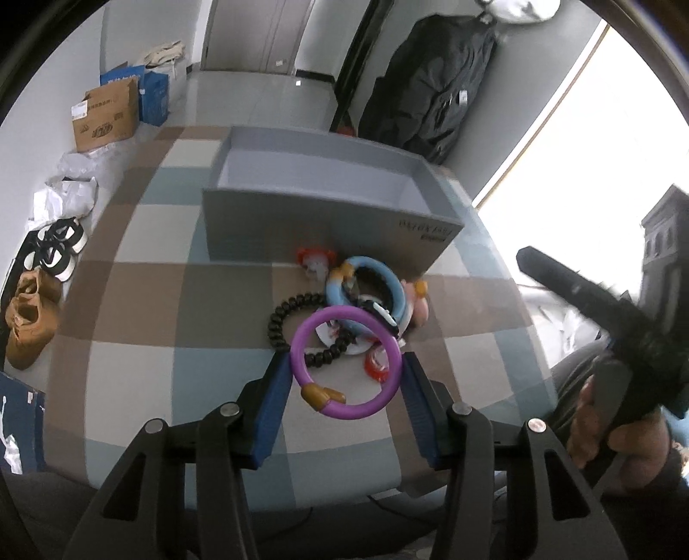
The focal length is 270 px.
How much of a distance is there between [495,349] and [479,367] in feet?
0.11

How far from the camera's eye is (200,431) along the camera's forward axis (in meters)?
0.06

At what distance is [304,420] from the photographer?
137mm

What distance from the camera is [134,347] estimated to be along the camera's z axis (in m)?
0.12

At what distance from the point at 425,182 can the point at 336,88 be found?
7.184 ft

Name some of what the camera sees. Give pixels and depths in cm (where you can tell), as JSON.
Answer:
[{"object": "open grey box", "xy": [327, 203], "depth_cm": 15.1}, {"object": "black bead bracelet", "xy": [297, 328]}, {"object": "purple bangle", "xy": [347, 363]}, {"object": "black coat", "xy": [435, 86], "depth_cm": 36.8}, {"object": "light-blue bangle", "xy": [366, 289]}]

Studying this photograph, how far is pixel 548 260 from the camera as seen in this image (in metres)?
0.10

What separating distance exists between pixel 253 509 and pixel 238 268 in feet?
0.51

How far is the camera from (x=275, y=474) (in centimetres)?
11.4

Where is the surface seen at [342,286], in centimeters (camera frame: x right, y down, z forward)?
(-0.1, -0.5, 16.5)

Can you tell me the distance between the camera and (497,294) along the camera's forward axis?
250 mm

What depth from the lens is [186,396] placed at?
121mm

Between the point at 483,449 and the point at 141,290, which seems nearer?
the point at 483,449

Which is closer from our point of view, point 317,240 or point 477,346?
point 317,240

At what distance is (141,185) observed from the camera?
0.18m

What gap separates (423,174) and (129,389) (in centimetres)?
28.7

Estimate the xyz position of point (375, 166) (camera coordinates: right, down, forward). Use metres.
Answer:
(0.030, -0.121, 0.232)

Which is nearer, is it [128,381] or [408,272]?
[128,381]
